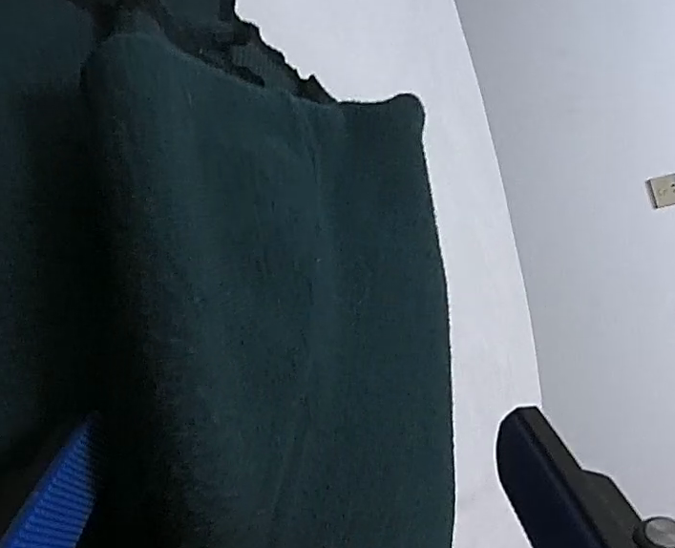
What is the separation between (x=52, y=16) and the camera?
5.92 inches

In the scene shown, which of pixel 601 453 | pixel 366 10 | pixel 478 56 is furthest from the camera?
pixel 478 56

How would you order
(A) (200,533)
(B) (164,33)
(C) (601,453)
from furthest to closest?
(C) (601,453), (B) (164,33), (A) (200,533)

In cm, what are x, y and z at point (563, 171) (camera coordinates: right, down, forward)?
(65.4, -28.8, 157.9)

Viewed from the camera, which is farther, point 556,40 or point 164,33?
point 556,40

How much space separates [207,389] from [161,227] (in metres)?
0.04

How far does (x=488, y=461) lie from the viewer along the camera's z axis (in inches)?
19.32

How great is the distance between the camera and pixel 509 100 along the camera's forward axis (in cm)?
169.6

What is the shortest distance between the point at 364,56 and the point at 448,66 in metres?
0.35

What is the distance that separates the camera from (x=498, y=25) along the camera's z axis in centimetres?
176.5

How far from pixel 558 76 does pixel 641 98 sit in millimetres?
269

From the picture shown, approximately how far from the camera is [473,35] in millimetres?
1799

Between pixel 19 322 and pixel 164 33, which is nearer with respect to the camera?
pixel 19 322

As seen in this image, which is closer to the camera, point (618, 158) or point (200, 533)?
point (200, 533)

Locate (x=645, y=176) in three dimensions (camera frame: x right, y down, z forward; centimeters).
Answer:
(87.5, -26.5, 147.5)

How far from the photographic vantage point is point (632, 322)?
1411 mm

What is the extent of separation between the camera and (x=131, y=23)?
0.18 meters

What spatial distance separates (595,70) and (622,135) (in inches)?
9.27

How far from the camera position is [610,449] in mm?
1364

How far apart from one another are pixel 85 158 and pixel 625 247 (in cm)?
156.4

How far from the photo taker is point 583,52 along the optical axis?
1624 mm

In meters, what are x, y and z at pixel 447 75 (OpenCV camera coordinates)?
(0.143, -0.251, 0.710)

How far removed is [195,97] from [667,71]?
178.8 cm
